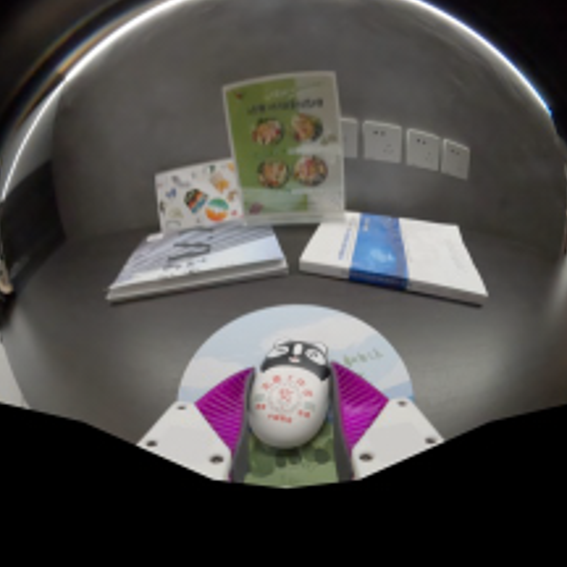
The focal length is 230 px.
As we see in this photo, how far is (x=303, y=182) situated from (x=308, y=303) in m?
0.25

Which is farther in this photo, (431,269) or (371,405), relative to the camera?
(431,269)

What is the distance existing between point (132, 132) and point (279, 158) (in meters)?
0.45

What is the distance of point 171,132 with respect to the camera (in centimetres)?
42.3

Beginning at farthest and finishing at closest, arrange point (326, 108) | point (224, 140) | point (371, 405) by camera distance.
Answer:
point (224, 140) → point (326, 108) → point (371, 405)

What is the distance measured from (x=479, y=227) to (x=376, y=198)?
34.5 cm

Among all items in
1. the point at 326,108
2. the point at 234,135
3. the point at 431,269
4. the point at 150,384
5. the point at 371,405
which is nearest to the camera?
the point at 371,405

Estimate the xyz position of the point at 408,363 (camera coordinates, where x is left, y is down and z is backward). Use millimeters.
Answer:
(-127, 82, -199)

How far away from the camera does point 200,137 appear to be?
433 mm

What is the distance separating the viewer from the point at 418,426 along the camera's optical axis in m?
0.07

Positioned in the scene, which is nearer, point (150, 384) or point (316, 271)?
point (150, 384)

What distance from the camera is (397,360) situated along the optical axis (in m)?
0.20

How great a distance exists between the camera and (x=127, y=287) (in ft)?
1.00

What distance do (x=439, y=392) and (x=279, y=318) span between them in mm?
196

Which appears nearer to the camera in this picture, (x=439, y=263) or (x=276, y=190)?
(x=439, y=263)

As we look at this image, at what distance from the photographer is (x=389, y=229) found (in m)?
0.40

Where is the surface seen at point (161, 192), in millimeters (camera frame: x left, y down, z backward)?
(296, -217, -467)

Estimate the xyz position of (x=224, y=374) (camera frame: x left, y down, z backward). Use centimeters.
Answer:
(5.7, 8.7, -20.4)

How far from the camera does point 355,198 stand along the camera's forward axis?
484 millimetres

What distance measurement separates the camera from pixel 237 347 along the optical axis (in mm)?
230

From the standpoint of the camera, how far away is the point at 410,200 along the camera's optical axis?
46.2 centimetres

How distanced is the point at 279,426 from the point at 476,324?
284 millimetres

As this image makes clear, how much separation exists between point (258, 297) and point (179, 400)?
16.5 cm
